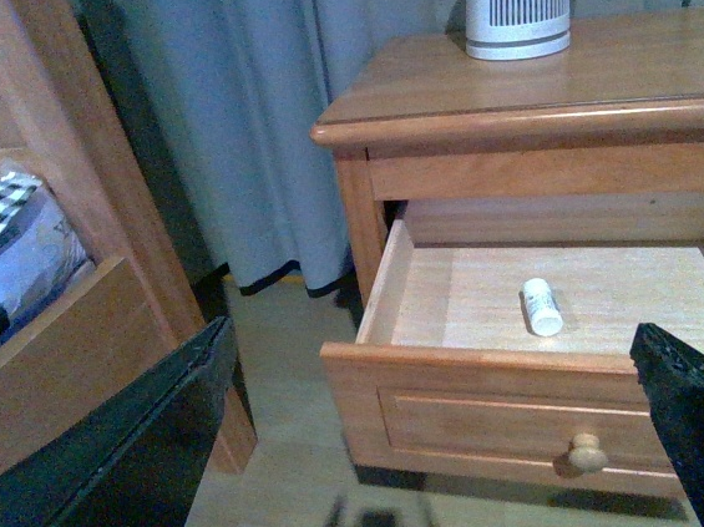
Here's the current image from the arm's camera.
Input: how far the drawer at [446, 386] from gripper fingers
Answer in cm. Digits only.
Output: 26.8
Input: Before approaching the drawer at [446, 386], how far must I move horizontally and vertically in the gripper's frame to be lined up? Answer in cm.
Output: 3.4 right, 20.1 down
